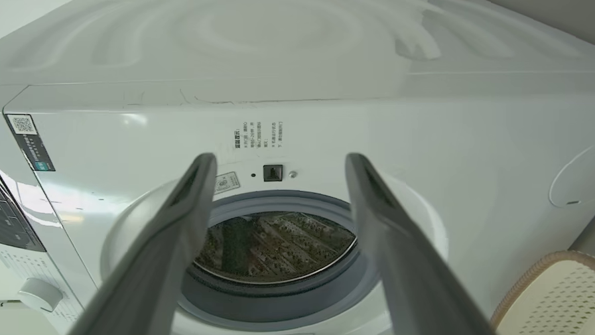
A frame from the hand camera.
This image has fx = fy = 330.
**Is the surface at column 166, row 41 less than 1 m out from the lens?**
yes

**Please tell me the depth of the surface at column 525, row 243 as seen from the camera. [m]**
approx. 0.494 m

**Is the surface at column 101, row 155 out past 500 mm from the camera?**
no

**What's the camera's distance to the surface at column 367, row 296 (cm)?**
approx. 57.2 cm

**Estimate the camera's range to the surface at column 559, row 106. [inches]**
approx. 13.5 in

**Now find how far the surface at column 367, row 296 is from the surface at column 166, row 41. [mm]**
approx. 508 mm

